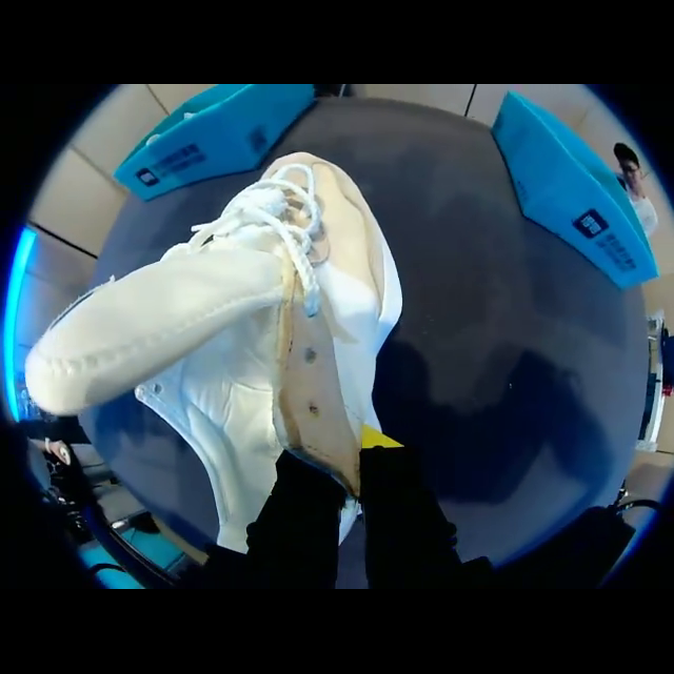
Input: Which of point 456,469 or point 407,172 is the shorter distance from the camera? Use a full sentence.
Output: Of point 456,469 and point 407,172, the camera is closer to point 456,469.
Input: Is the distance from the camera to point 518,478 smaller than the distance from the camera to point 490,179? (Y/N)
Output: Y
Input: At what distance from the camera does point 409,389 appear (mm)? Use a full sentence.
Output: Along the camera's viewing axis, point 409,389 is 198 millimeters out.
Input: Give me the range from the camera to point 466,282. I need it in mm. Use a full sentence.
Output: The range from the camera to point 466,282 is 206 millimeters.
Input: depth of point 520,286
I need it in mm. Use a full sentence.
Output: The camera's distance to point 520,286 comes out to 202 millimeters.
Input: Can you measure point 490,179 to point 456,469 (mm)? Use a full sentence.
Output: Point 456,469 lies at a distance from point 490,179 of about 402 millimeters.
